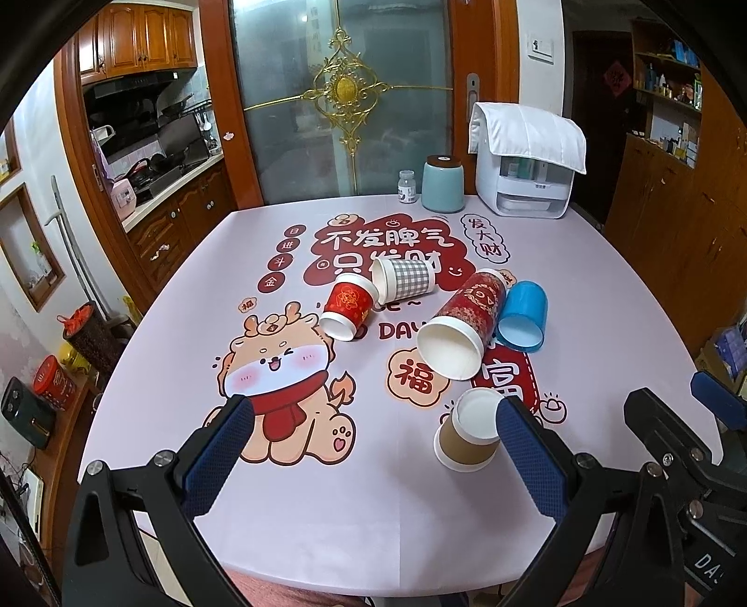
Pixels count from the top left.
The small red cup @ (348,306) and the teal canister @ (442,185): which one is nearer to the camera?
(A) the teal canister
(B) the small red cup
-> B
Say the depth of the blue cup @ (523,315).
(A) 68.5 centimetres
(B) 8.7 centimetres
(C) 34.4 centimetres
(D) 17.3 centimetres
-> C
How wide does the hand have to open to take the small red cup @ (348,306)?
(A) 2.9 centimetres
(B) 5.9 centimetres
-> B
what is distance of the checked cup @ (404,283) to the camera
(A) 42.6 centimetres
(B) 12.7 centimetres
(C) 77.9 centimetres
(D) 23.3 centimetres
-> A
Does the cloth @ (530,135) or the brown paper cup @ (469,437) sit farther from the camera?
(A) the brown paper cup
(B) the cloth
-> B
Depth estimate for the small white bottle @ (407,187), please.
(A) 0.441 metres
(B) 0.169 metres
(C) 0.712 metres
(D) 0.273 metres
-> C
